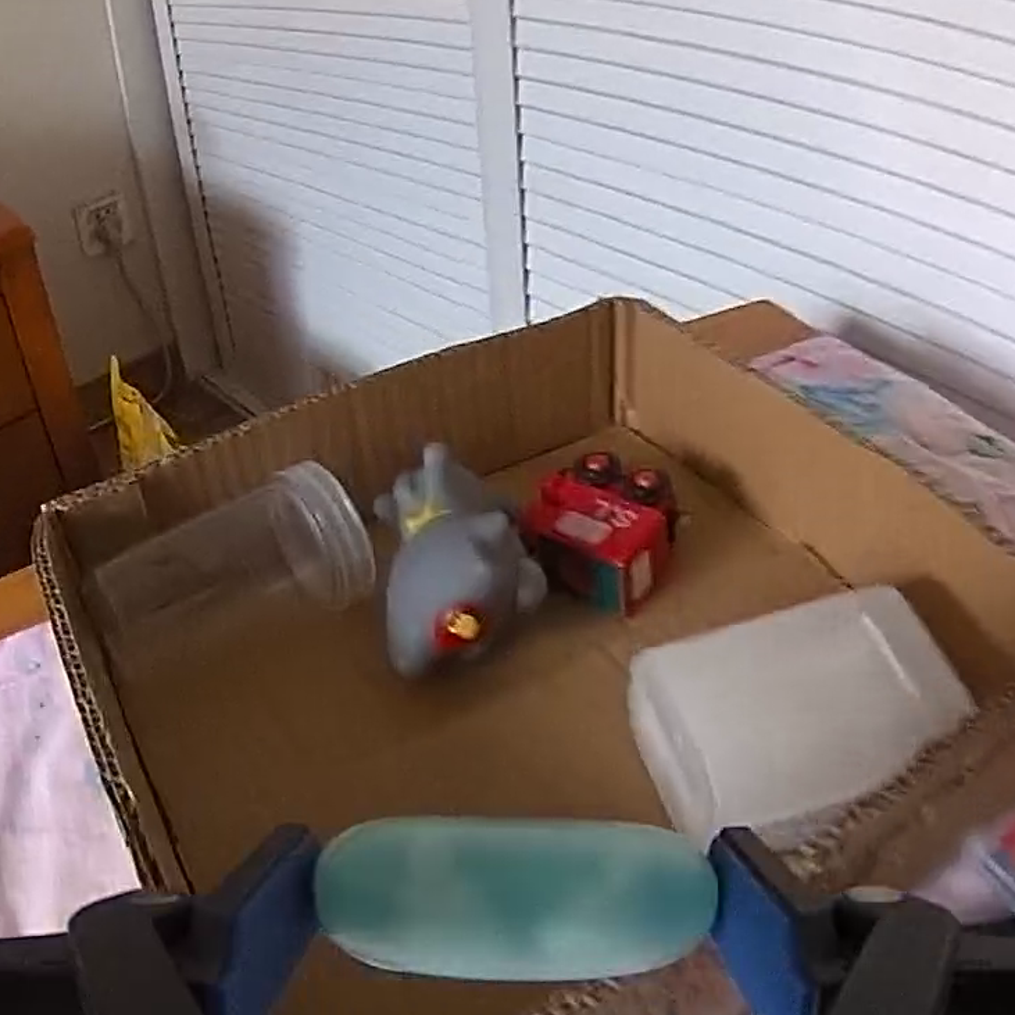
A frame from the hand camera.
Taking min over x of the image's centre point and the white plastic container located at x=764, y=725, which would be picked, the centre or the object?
the centre
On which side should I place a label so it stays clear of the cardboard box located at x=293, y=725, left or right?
right
